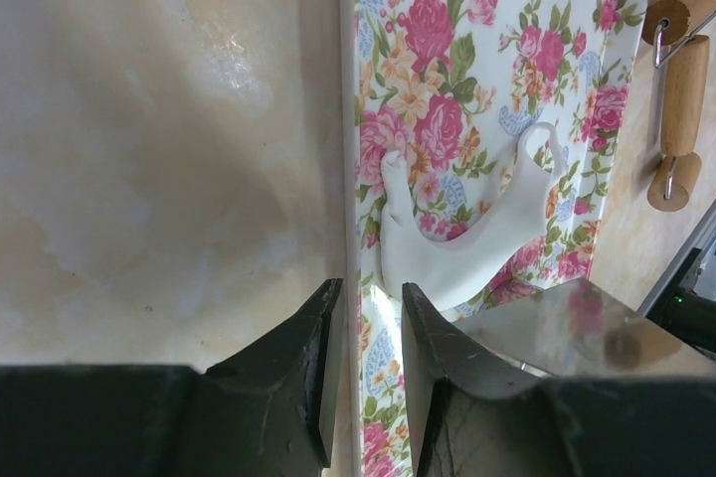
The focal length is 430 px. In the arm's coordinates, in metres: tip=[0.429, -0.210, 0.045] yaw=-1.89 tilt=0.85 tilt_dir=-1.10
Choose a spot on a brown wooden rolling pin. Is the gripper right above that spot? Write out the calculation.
Brown wooden rolling pin: at (688, 64)
Where the gripper would land: (326, 271)
Gap right in the picture ≈ 0.302 m
Gap up in the picture ≈ 0.093 m
Picture right, in the arm's axes = (cos(yaw), sin(yaw)) = (cos(-1.89), sin(-1.89)) = (-0.314, -0.949)
Picture up, in the arm's axes = (-sin(yaw), cos(yaw)) = (0.949, -0.314)
Move = gap right × picture right + gap up × picture up = 0.302 × (-0.314, -0.949) + 0.093 × (0.949, -0.314) = (-0.007, -0.316) m
Goal = tip + move = (0.429, -0.210) + (-0.007, -0.316) = (0.422, -0.526) m
Distance to move = √((-0.007)² + (-0.316)²) = 0.316 m
Lined up (within 0.02 m)? 0.316 ≥ 0.02, so no
